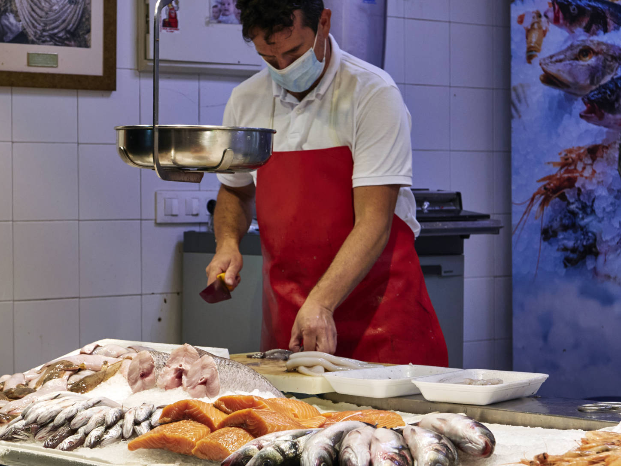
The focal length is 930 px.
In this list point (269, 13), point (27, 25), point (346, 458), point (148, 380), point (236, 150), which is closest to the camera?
point (346, 458)

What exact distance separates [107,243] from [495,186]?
221 centimetres

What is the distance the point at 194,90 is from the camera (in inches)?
160

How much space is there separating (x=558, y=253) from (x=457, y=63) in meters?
1.15

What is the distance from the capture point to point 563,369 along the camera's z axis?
4530 millimetres

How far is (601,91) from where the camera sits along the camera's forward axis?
14.3 feet

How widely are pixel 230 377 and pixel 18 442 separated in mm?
441

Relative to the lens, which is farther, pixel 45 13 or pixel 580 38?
pixel 580 38

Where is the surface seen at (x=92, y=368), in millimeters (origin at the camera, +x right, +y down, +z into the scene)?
(-486, 301, 2068)

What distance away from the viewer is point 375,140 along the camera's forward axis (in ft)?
8.73

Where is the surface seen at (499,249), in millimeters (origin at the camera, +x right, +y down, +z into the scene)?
(1023, 91, 5056)

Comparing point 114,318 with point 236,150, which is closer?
point 236,150

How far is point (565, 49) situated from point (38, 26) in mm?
2446

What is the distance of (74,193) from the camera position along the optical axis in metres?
3.82

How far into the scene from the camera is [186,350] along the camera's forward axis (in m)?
1.92

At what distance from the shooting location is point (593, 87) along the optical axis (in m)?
4.39

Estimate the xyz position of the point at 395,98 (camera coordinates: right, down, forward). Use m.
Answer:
(0.25, -0.39, 2.70)

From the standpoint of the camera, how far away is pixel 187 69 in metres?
4.01

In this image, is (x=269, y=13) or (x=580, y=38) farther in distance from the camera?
(x=580, y=38)

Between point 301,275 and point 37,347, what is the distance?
145 cm

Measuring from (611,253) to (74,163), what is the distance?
96.8 inches

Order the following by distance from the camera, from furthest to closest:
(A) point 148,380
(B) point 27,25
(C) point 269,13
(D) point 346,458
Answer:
(B) point 27,25 → (C) point 269,13 → (A) point 148,380 → (D) point 346,458

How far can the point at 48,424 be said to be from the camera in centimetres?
163
